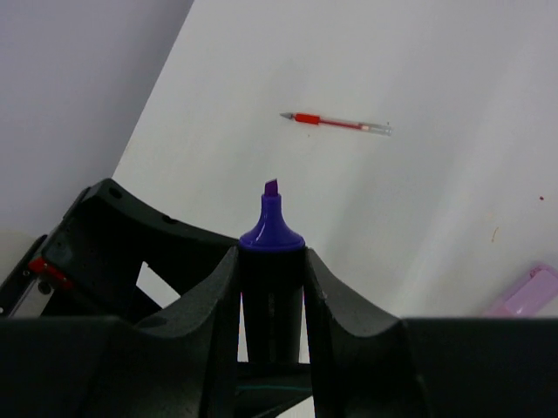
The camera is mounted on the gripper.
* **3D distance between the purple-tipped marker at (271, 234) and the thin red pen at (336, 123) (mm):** 276
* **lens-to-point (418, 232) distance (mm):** 317
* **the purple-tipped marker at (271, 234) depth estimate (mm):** 133
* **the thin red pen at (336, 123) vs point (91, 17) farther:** point (91, 17)
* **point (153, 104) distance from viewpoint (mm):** 546
